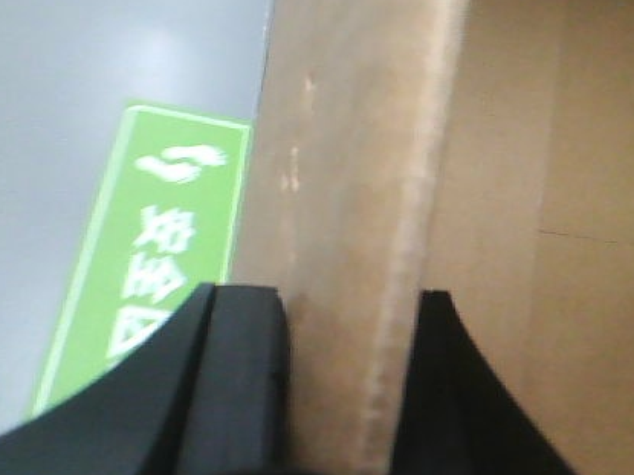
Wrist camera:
### Find the depth of the spot at pixel (307, 371). Use m. Number only.
0.093

### Could you work out the distance between the spot at pixel (617, 466) and the spot at pixel (327, 11), in m? Number only.
0.297

### Estimate depth: the spot at pixel (575, 63). Use m. Number only.
0.364

### I'm checking: the spot at pixel (310, 61) further than 0.2 meters from the camera? (Y/N)
N

### From where the camera stands, is the spot at pixel (459, 394) or the spot at pixel (617, 466) closer?
spot at pixel (459, 394)

### distance camera the spot at pixel (327, 11)
Use m. Number only.
0.128

